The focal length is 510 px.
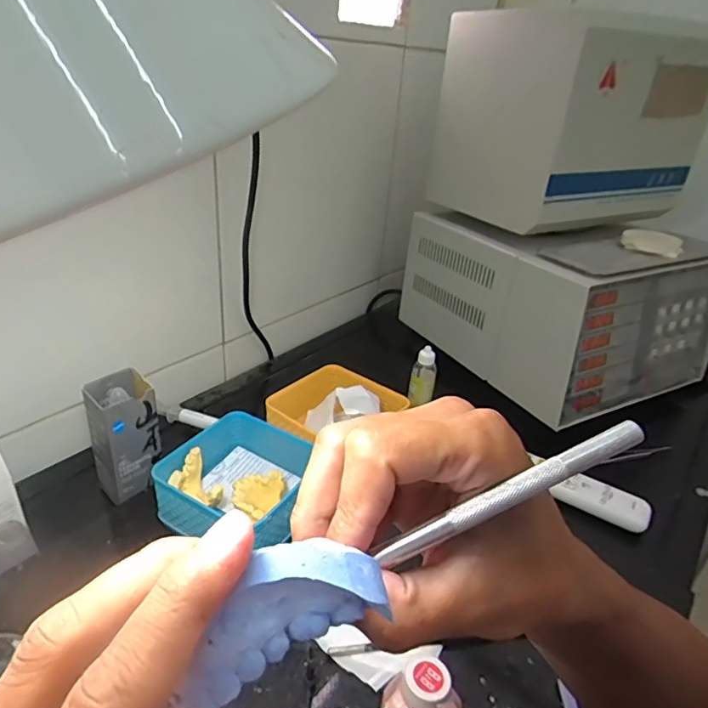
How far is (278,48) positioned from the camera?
0.411 ft

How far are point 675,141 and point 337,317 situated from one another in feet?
1.996

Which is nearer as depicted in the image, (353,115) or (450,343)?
(450,343)

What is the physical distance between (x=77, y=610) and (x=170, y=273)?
64.2 centimetres

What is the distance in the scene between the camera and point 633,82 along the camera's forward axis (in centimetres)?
59.7

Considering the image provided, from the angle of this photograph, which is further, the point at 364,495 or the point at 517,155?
the point at 517,155

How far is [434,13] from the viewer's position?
797 millimetres

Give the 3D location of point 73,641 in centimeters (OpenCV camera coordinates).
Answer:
(-6.2, 6.3, 10.9)

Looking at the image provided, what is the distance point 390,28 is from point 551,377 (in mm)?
604

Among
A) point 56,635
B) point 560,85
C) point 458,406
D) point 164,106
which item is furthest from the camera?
point 560,85

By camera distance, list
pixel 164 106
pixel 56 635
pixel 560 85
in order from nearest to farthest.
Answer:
pixel 56 635 → pixel 164 106 → pixel 560 85

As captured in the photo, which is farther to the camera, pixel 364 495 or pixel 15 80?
pixel 364 495

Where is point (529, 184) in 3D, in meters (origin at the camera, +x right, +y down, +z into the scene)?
(0.254, -0.249, 0.770)

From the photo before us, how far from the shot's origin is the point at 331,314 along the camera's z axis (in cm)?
104.9

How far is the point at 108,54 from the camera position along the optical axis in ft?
0.402

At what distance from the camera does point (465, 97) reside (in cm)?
75.0

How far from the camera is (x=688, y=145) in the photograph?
2.342 ft

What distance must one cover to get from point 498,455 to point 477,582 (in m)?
0.041

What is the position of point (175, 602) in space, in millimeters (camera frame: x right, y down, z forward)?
(-38, 53, 107)

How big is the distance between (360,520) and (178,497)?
1.158 ft

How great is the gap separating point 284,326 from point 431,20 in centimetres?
58.2

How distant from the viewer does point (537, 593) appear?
18.0 centimetres

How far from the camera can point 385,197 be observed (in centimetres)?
97.1
